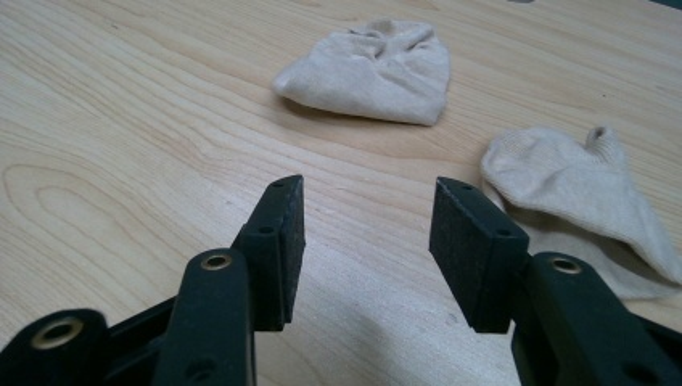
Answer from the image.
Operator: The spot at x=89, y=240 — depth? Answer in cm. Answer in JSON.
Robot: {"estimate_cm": 13.9}
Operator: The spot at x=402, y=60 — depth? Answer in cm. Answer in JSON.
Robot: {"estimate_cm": 22.1}
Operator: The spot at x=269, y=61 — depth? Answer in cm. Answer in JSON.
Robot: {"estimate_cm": 22.2}
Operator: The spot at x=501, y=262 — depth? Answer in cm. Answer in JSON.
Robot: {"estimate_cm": 7.2}
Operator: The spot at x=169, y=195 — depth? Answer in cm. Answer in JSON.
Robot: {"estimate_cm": 15.5}
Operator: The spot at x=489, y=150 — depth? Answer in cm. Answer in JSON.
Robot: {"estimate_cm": 17.3}
